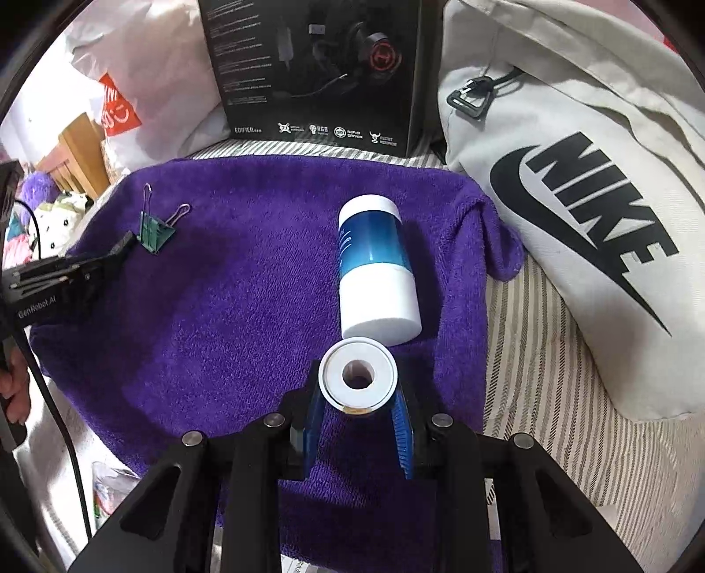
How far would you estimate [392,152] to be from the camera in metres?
0.225

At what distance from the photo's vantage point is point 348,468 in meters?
0.105

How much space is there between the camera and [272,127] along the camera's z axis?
9.18 inches

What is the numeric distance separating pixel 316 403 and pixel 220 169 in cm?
19.0

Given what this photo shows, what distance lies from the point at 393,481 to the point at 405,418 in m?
0.050

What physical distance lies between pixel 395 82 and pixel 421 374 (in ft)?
0.692

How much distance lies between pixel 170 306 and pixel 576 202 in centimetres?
24.8

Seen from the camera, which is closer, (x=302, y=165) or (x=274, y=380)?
(x=274, y=380)

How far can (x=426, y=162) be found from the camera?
0.734ft

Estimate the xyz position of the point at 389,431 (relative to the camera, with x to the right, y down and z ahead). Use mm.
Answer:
(14, 60, 113)

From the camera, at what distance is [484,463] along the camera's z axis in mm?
62

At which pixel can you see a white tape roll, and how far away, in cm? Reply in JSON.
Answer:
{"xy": [357, 379], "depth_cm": 10.6}

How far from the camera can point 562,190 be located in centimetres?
10.6

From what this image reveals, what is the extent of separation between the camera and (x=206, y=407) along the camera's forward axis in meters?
0.117

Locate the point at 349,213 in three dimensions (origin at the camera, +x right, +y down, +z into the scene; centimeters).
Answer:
(-0.5, -4.6, 13.8)

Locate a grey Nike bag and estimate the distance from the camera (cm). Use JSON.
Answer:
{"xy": [573, 197], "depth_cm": 10.1}

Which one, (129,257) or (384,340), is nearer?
(384,340)

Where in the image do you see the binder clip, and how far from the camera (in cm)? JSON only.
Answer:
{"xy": [153, 231], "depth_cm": 16.2}

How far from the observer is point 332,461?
10.7 centimetres

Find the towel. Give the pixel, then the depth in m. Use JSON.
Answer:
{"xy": [220, 286], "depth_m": 0.153}
